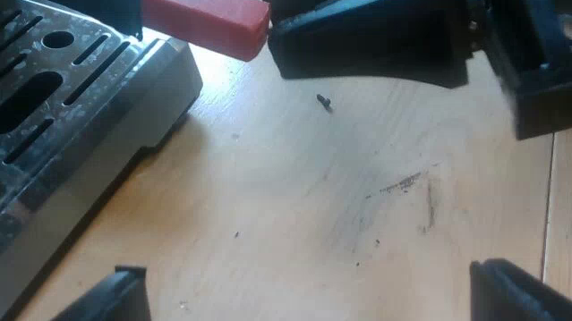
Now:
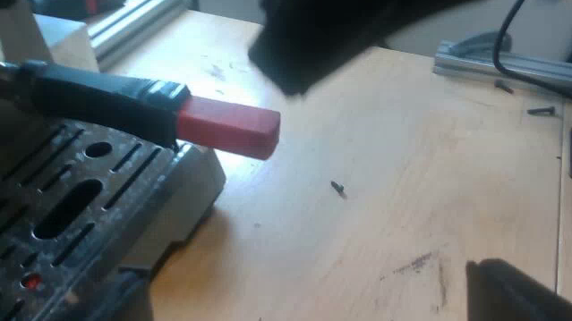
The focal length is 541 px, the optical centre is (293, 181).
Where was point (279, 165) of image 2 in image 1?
[261, 74]
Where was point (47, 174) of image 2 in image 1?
[0, 63]
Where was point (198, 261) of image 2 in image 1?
[170, 171]
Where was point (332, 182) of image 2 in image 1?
[318, 96]
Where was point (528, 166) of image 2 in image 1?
hidden
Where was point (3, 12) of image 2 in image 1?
out of view
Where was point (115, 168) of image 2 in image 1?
[76, 61]
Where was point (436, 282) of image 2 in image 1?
[424, 202]
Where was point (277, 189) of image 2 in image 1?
[259, 99]
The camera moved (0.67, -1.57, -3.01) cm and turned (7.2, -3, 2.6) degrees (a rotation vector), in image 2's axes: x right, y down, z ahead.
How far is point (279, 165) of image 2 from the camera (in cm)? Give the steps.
In image 1: (261, 74)
Lens distortion: small
Without the rotation = (261, 74) rotated by (-7.2, 3, -2.6) degrees = (286, 144)
Disparity in y = 144 - 165 = -21 px
Pixels from centre = 144 - 181 = -37 px
Depth = (focal length * move down - pixels from centre * move ahead) / disparity = (541 * (-1.57) - (-37) * (-3.01)) / (-21) = (-849.37 - 111.37) / (-21) = -960.74 / (-21) = 45.7 cm
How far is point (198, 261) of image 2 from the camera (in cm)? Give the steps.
In image 1: (170, 171)
Lens distortion: small
Without the rotation = (170, 171) rotated by (-7.2, 3, -2.6) degrees = (200, 244)
Disparity in y = 244 - 261 = -17 px
Pixels from centre = 244 - 181 = 63 px
Depth = (focal length * move down - pixels from centre * move ahead) / disparity = (541 * (-1.57) - 63 * (-3.01)) / (-17) = (-849.37 - (-189.63)) / (-17) = -659.74 / (-17) = 38.8 cm
